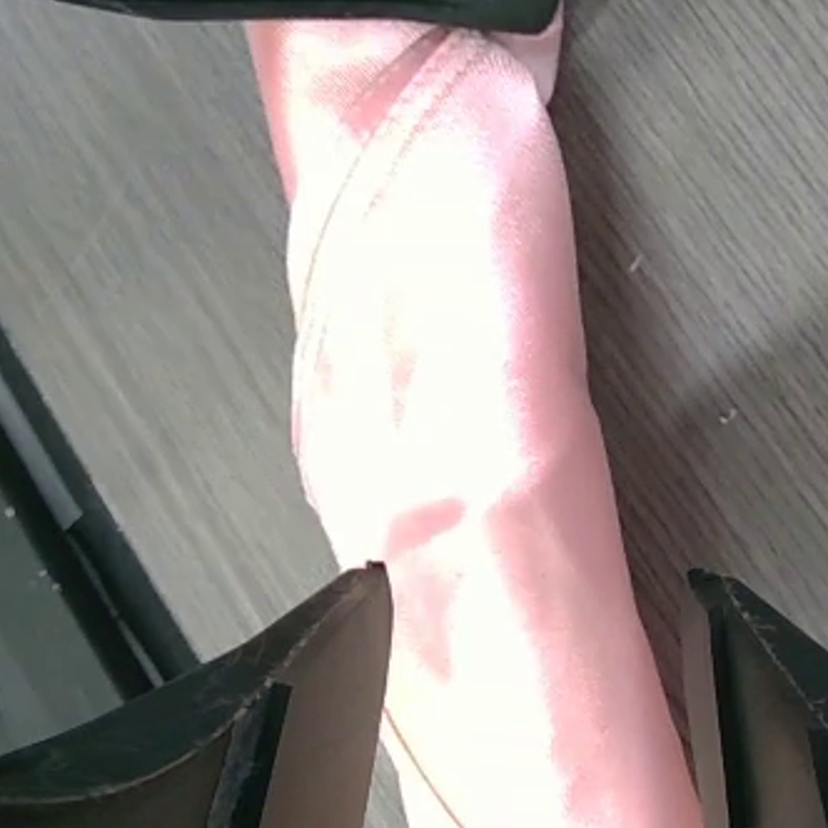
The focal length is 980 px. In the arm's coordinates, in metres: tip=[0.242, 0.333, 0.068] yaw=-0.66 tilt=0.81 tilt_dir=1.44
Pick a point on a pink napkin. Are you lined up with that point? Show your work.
Pink napkin: at (447, 435)
Where the gripper would land if it went straight down: (640, 542)
Gap right in the image: about -0.029 m
Gap up in the image: about 0.021 m
Image right, in the arm's axes = (cos(yaw), sin(yaw)) = (cos(-0.66), sin(-0.66)) = (0.790, -0.613)
Image up, in the arm's axes = (-sin(yaw), cos(yaw)) = (0.613, 0.790)
Move = gap right * image right + gap up * image up = -0.029 * (0.790, -0.613) + 0.021 * (0.613, 0.790) = (-0.010, 0.034) m
Target = tip + move = (0.242, 0.333) + (-0.010, 0.034) = (0.232, 0.367) m
Length of the move = sqrt((-0.010)^2 + 0.034^2) = 0.035 m
Lined up (within 0.02 m)? 0.035 >= 0.02, so no
